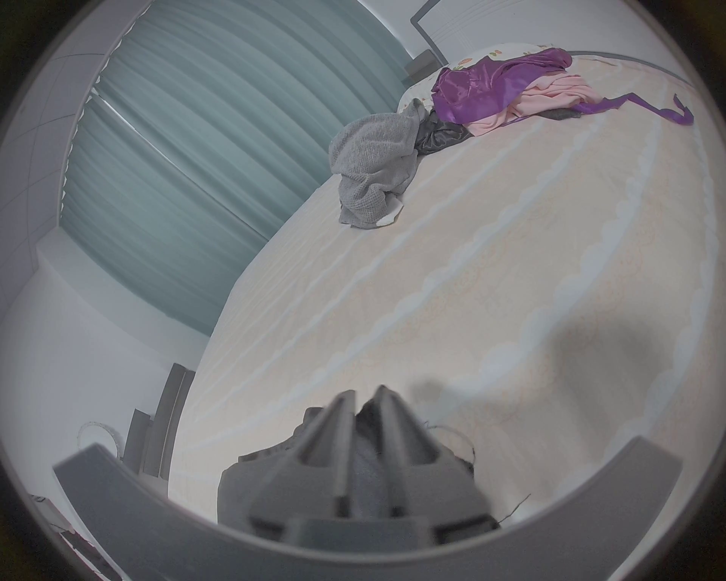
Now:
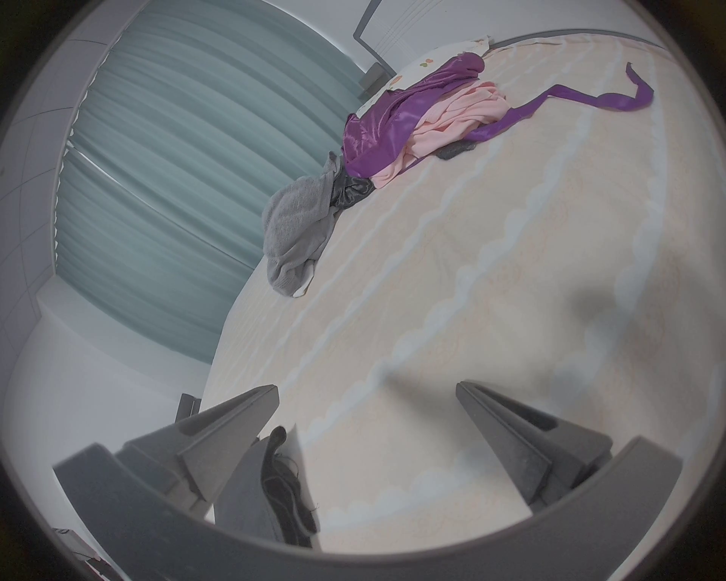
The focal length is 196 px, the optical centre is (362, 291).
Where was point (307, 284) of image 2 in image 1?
[397, 212]
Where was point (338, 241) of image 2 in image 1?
[435, 174]
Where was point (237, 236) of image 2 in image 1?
[256, 203]
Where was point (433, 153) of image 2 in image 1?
[541, 114]
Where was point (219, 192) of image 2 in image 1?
[245, 154]
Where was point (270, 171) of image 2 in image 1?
[302, 140]
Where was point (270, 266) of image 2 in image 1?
[348, 185]
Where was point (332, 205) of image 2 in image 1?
[416, 148]
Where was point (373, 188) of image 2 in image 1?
[469, 136]
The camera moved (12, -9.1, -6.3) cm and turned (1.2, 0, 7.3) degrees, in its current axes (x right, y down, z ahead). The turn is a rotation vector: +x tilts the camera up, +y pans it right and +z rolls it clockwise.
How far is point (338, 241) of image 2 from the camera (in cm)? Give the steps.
Match in image 1: (435, 174)
Lens distortion: too large to triangulate
Depth by eye ≈ 30.7 cm
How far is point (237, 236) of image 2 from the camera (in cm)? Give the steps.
Match in image 1: (256, 203)
Lens distortion: too large to triangulate
Depth by eye ≈ 135.0 cm
